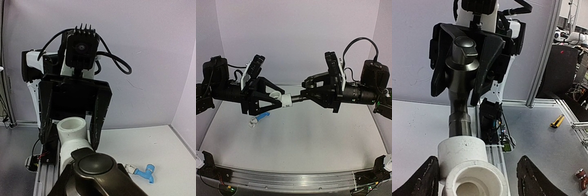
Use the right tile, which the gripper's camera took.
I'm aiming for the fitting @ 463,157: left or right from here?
left
